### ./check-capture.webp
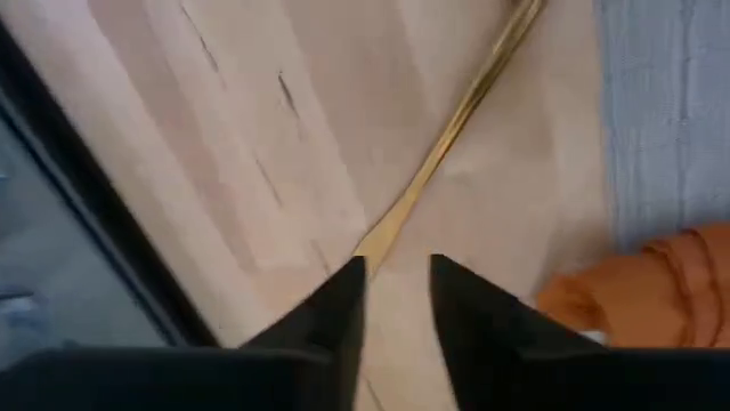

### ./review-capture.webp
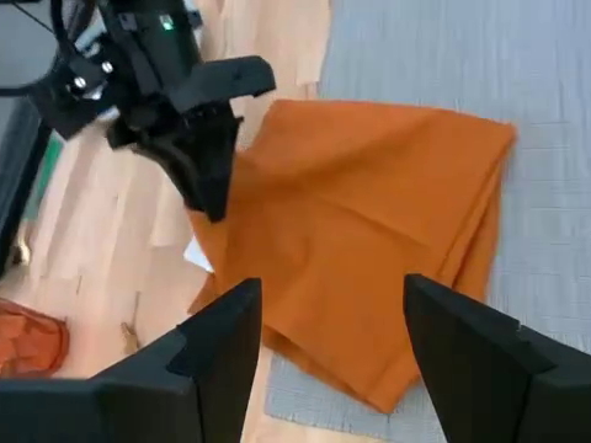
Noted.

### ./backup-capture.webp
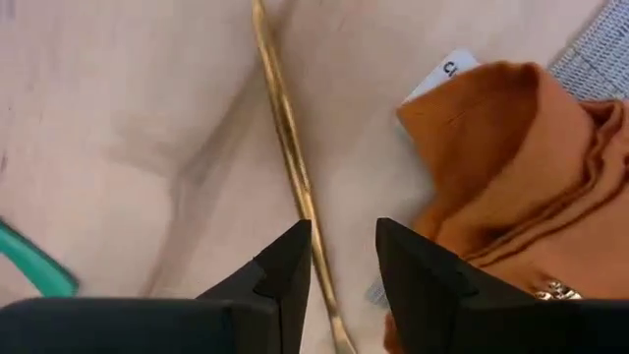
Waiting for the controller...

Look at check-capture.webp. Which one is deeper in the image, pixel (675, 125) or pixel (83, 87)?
pixel (83, 87)
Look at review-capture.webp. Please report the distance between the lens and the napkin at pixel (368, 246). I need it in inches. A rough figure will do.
13
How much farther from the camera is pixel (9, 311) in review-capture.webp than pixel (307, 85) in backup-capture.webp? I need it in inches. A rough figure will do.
9
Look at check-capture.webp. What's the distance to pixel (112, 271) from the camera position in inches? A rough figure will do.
9
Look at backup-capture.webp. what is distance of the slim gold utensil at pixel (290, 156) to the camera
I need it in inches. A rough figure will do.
5
